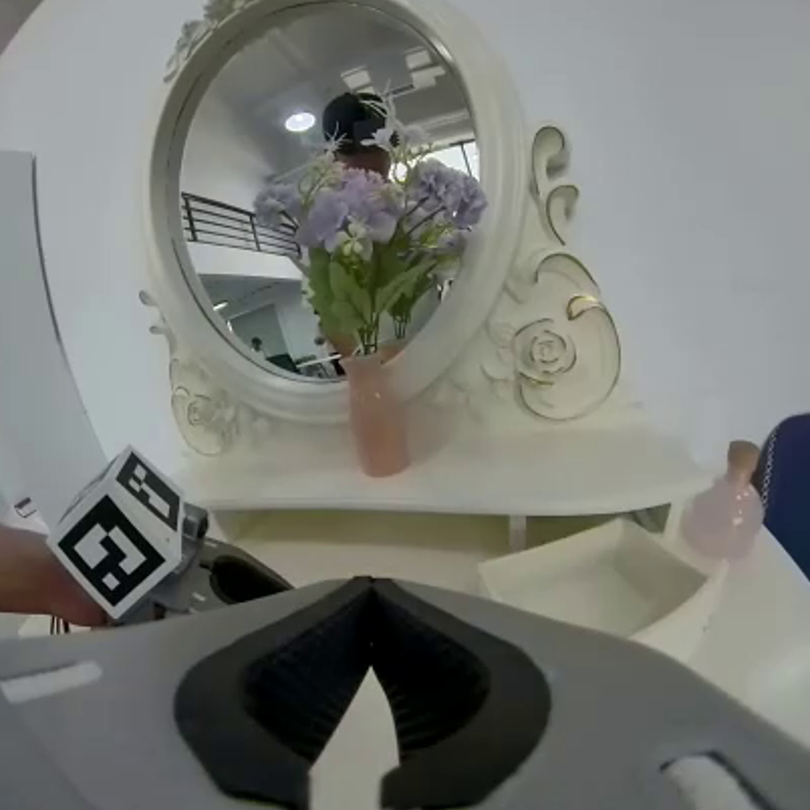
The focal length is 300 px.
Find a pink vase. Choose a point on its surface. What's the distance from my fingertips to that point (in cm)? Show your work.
Where the fingertips would meet: pixel (352, 578), depth: about 10.7 cm
Pink vase: pixel (375, 408), depth: about 30.9 cm
Ahead = object depth - fingertip depth = 30.9 - 10.7 = 20.2 cm
Right of the fingertips: about 1.2 cm
Down from the fingertips: about -8.1 cm
Total distance = sqrt(ahead^2 + right^2 + down^2) = sqrt(20.2^2 + 1.2^2 + (-8.1)^2) = 21.8 cm
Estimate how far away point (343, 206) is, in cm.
17.7
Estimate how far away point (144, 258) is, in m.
0.375
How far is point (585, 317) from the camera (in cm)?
25.6
